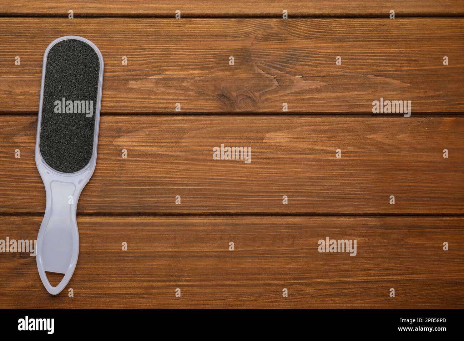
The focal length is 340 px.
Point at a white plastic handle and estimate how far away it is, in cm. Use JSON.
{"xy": [59, 226], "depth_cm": 33.2}
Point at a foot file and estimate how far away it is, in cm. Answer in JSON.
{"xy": [65, 149], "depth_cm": 33.5}
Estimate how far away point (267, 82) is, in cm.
34.8
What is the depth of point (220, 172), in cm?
34.3
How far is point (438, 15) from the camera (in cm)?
35.3
